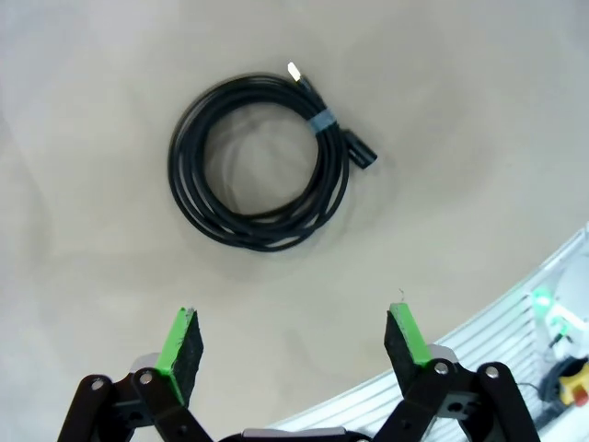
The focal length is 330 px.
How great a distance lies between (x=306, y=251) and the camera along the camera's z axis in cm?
26.3

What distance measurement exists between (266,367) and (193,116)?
217 millimetres

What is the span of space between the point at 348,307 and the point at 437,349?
173 mm

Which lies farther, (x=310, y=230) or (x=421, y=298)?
(x=421, y=298)

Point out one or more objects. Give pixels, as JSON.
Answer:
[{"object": "grey band", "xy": [322, 122]}]

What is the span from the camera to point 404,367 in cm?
11.0

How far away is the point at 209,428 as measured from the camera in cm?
29.1

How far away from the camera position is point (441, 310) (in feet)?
0.947

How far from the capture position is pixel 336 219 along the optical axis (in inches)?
10.27

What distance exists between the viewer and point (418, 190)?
0.263 meters

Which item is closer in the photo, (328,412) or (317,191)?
(317,191)

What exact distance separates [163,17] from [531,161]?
363mm

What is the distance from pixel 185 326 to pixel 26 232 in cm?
23.4

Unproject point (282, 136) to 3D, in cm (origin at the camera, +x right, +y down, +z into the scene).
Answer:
(-0.8, -6.8, 24.4)

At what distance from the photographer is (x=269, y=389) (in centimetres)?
28.6

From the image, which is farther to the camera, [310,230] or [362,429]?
[362,429]

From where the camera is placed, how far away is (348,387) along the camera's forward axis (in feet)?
0.968

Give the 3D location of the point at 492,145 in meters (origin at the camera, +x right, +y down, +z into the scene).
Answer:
(0.184, -0.075, 0.263)
